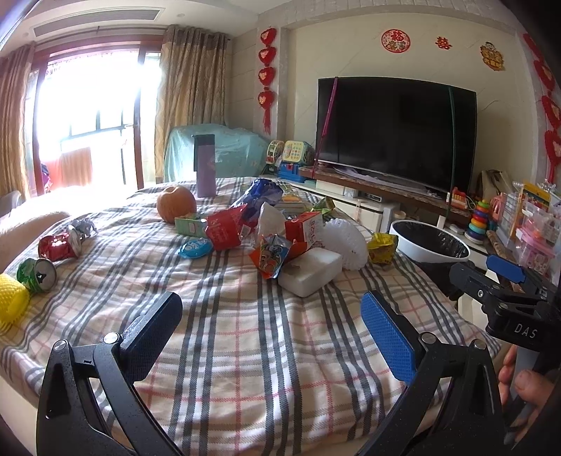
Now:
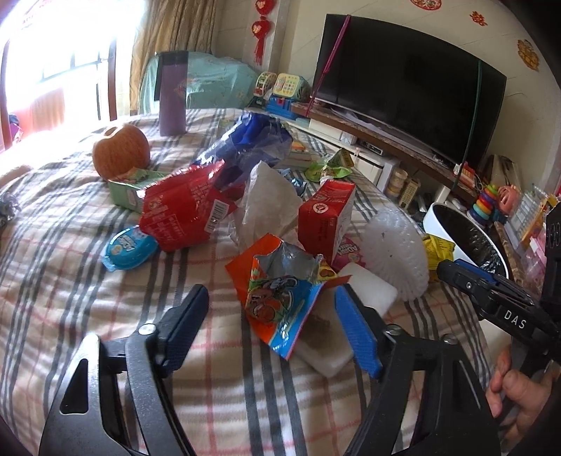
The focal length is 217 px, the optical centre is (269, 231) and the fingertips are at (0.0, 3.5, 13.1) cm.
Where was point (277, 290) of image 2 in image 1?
[273, 253]
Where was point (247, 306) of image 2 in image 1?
[260, 264]
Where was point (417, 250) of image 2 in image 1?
[355, 237]
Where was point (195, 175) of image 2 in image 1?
[233, 210]
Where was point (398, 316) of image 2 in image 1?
[354, 278]
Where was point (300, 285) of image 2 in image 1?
[283, 250]
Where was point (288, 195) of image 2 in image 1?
[280, 219]
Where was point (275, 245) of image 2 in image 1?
[271, 235]
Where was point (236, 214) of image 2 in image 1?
[254, 233]
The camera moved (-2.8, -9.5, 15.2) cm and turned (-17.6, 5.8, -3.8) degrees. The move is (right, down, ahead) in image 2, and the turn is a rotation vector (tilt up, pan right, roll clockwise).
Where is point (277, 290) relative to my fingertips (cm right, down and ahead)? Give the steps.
Same point in image 1: (273, 253)
Lens distortion: small
Without the rotation = (273, 253) rotated by (17.6, -5.8, 3.8) degrees = (251, 185)
Disparity in y = 185 - 290 = -105 px
Pixels from centre = 185 - 231 = -46 px
Depth = (focal length * move down - pixels from centre * move ahead) / disparity = (217 * (-9.5) - (-46) * 15.2) / (-105) = (-2061.5 - (-699.2)) / (-105) = -1362.3 / (-105) = 13.0 cm
Right of the camera = (x - centre x) * depth / focal length = (277 - 269) * 13.0 / 217 = 0.5 cm
Down from the camera = (y - centre y) * depth / focal length = (290 - 231) * 13.0 / 217 = 3.5 cm
Offset = (right, down, depth) - fingertips = (0.5, 3.5, 13.0) - (0.0, 3.5, 13.1) = (0.5, 0.0, -0.1) cm
Would the fingertips close on that exact spot? yes
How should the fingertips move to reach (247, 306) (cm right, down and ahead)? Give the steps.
Same point in image 1: (260, 264)
Lens distortion: small
Without the rotation = (260, 264) rotated by (17.6, -5.8, 3.8) degrees = (238, 195)
Disparity in y = 195 - 306 = -111 px
Pixels from centre = 195 - 231 = -36 px
Depth = (focal length * move down - pixels from centre * move ahead) / disparity = (217 * (-9.5) - (-36) * 15.2) / (-111) = (-2061.5 - (-547.2)) / (-111) = -1514.3 / (-111) = 13.6 cm
Right of the camera ≈ -1.5 cm
Down from the camera ≈ 5.0 cm
Offset = (right, down, depth) - fingertips = (-1.5, 5.0, 13.6) - (0.0, 3.5, 13.1) = (-1.5, 1.5, 0.5) cm
Would the fingertips close on that exact spot? maybe
